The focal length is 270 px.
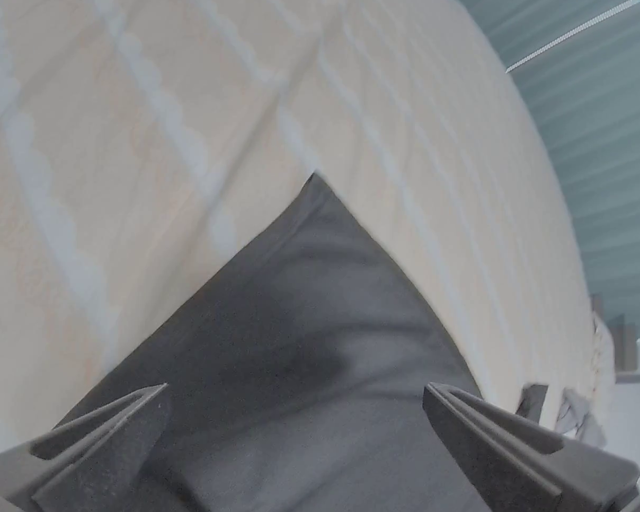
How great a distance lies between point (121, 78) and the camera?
0.11m

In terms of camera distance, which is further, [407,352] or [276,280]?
[407,352]

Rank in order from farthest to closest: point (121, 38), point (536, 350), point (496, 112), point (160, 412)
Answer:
point (496, 112)
point (536, 350)
point (121, 38)
point (160, 412)

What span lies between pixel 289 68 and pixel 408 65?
19.6cm

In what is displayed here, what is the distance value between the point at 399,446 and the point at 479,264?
207 mm

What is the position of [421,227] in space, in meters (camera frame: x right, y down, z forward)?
(0.087, -0.025, 0.230)

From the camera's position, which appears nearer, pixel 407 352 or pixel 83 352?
pixel 83 352

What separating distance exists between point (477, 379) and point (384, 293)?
16.8cm

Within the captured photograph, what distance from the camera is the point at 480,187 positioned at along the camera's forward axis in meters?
0.32

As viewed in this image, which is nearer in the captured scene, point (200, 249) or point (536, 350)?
point (200, 249)

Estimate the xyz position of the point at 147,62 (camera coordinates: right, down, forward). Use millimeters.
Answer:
(-100, -116, 123)

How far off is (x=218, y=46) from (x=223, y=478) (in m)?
0.26

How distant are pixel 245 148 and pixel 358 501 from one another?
23.8 centimetres

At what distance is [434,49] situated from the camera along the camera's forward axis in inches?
14.21

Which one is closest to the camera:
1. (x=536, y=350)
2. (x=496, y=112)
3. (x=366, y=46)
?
(x=366, y=46)

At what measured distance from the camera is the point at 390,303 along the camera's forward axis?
18.2 cm

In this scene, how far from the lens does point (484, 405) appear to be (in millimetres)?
71

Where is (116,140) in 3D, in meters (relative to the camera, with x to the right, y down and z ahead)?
(-0.101, -0.059, 0.110)

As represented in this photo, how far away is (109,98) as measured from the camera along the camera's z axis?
10.9 centimetres

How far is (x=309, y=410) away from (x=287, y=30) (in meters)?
0.28

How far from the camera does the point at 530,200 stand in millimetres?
476

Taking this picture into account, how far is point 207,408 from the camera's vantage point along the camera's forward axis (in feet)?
0.36

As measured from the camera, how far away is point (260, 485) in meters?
0.12
